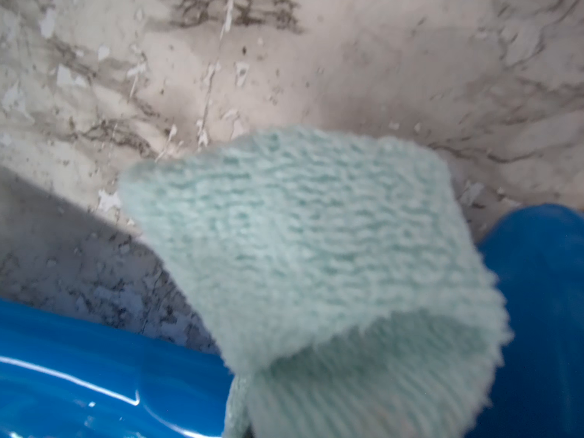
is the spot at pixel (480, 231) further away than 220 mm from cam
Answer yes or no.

No.

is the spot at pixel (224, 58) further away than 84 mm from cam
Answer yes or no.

Yes.

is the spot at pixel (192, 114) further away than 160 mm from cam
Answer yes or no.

No.

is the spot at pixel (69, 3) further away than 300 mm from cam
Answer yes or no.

No.

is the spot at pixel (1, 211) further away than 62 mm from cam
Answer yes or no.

Yes.

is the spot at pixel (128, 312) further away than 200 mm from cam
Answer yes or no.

No.

